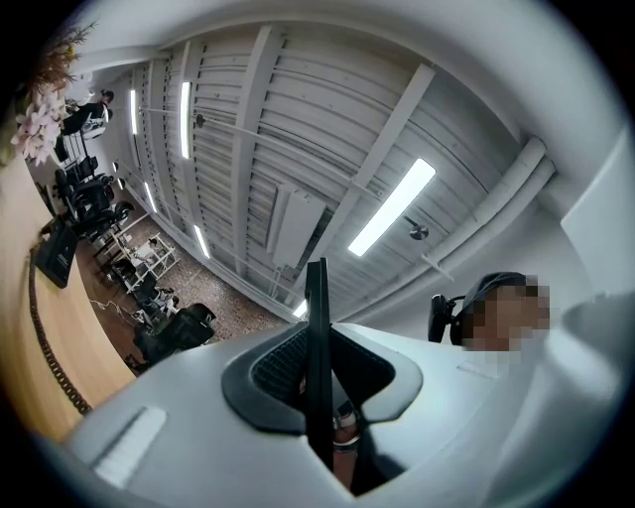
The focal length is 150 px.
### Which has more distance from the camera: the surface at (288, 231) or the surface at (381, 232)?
The surface at (288, 231)

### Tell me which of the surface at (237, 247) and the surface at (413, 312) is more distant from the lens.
The surface at (237, 247)

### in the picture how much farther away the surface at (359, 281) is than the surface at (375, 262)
0.42 metres

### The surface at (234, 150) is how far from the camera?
1.67 metres

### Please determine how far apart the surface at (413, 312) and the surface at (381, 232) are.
1.49 metres

